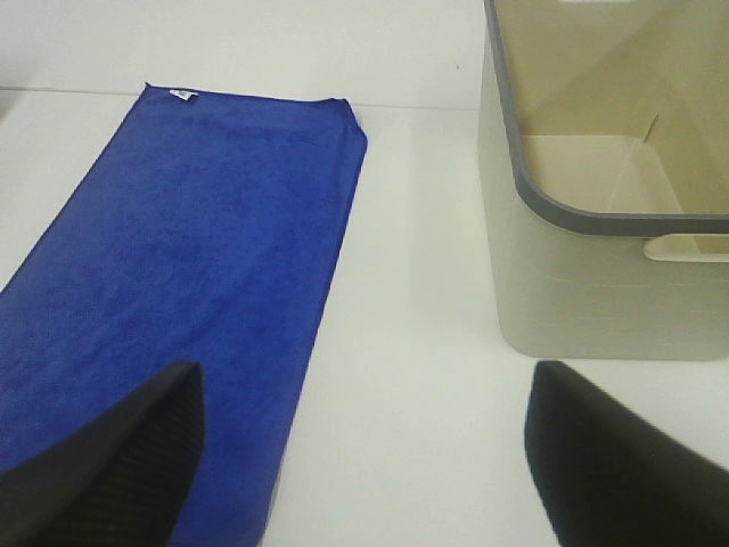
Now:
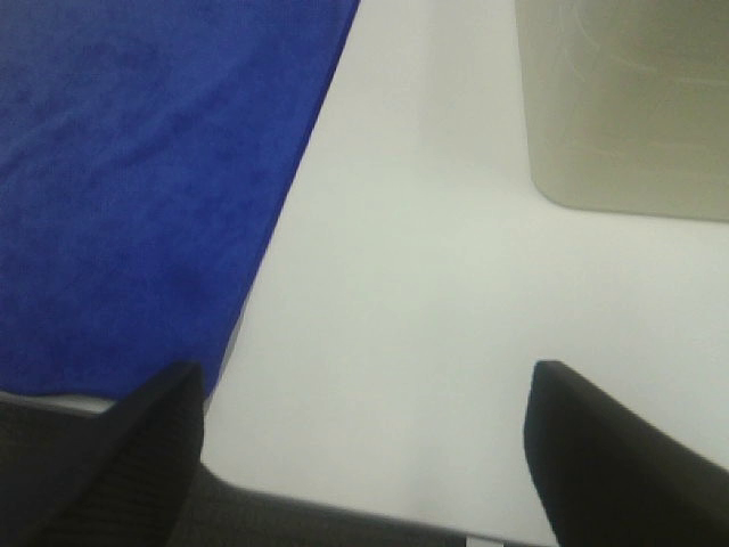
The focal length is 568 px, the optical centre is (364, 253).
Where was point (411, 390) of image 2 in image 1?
[417, 525]
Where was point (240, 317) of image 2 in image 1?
[280, 471]
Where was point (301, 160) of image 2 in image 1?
[318, 329]
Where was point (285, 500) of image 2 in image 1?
out of view
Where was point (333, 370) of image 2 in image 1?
[355, 512]
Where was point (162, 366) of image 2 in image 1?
[223, 518]
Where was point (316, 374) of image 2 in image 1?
[341, 516]
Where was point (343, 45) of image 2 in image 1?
[345, 225]
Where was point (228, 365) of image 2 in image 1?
[273, 513]
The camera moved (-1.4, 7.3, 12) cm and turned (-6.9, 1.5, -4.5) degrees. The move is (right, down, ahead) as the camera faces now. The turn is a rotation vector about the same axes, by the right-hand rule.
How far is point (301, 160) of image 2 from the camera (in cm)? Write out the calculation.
Match in image 1: (318, 329)
Lens distortion: small
Corrected for the turn = (318, 329) rotated by (6.9, -1.5, 4.5) degrees = (300, 256)
Shift in y = 256 - 160 = 96 px
Pixels from centre = 256 - 253 = 3 px
Depth = (focal length · move down - pixels from centre · move ahead) / shift = (568 · 7.3 - 3 · 12) / 96 = (4146.4 - 36) / 96 = 4110.4 / 96 = 42.8 cm
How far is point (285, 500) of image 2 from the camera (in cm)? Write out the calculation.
Match in image 1: out of view, so can't triangulate
Estimated depth ≈ 30.7 cm
